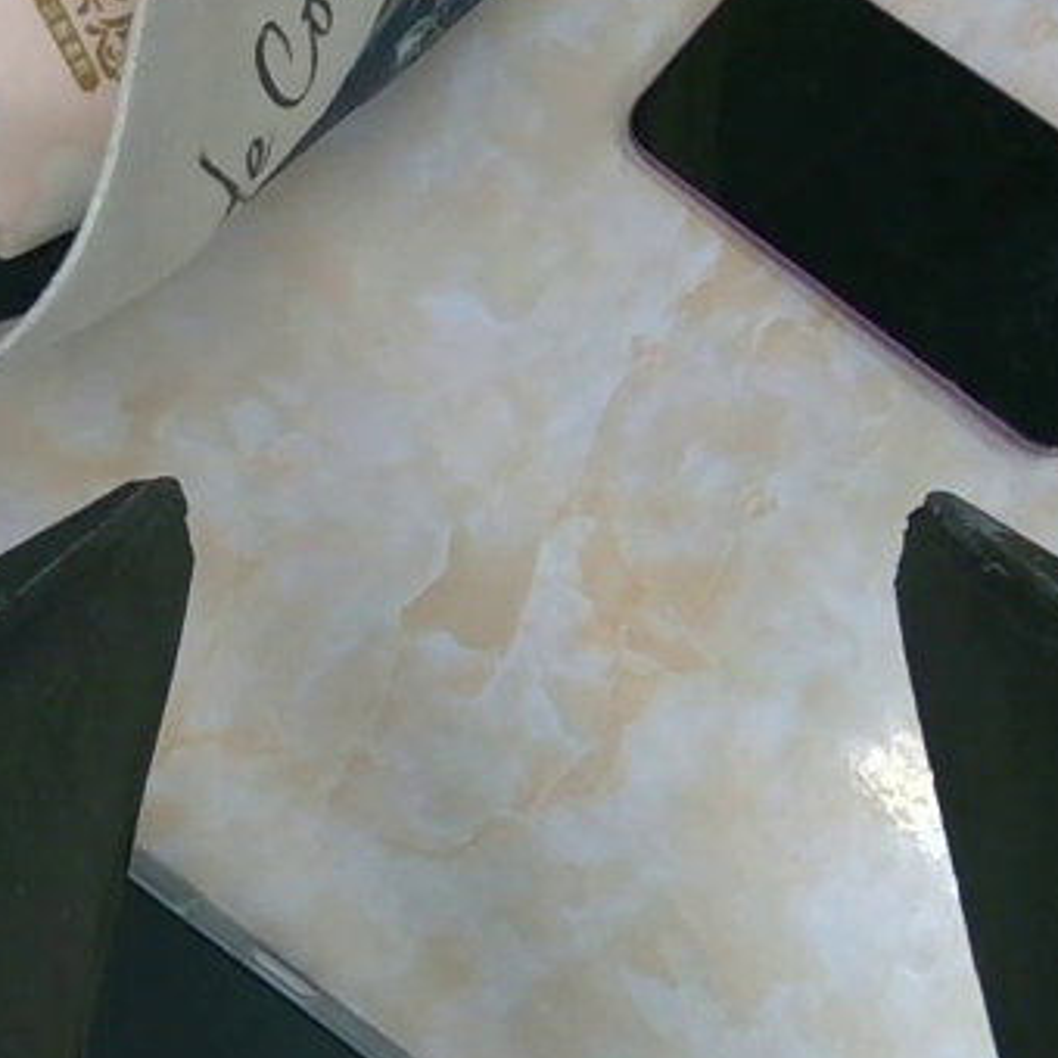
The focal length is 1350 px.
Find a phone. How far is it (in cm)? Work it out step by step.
Location: (1015, 266)
Edge pixels: (843, 303), (1001, 95)
Apparent size = sqrt((1001 - 843)^2 + (303 - 95)^2) = 261 px
Real size: about 6.9 cm
Distance = focal length * real size / apparent size = 1350 * 6.9 / 261 = 35.7 cm
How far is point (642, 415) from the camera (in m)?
0.361
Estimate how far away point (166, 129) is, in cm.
18.8
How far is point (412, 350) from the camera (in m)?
0.376
